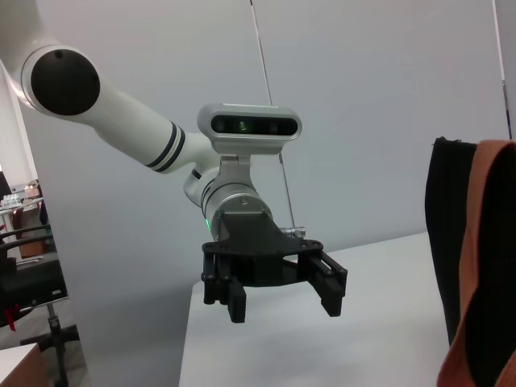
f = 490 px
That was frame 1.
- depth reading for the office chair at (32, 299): 1.66 meters.
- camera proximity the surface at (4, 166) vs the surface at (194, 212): The surface at (194, 212).
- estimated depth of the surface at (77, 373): 1.91 meters.
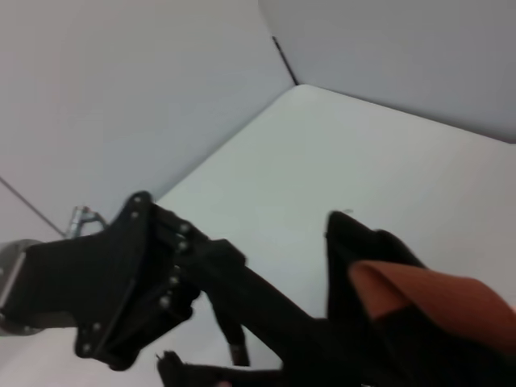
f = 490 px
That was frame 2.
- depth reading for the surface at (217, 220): 0.62 meters.
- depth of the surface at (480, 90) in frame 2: 0.48 meters.
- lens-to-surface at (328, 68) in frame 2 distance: 0.68 meters.
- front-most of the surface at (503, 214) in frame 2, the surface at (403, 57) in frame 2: The surface at (503, 214) in frame 2.
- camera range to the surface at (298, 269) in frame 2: 0.50 meters.
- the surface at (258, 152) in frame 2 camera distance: 0.69 meters.
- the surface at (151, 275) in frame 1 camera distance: 0.84 meters.
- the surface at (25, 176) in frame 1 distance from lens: 3.47 meters.
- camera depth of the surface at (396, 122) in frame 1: 0.87 meters.
